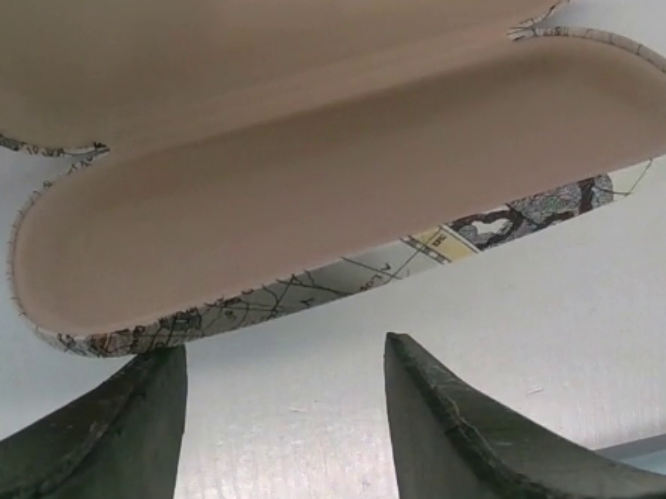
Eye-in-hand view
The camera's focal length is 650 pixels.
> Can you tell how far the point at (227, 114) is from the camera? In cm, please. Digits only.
16.7
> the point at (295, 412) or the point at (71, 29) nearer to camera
point at (71, 29)
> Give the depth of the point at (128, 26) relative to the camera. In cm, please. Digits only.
14.0
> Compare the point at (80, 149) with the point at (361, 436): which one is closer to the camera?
point at (80, 149)
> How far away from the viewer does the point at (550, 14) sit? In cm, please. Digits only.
17.9
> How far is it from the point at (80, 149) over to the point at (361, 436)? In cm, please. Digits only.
11.1
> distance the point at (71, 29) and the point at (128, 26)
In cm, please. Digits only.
1.2
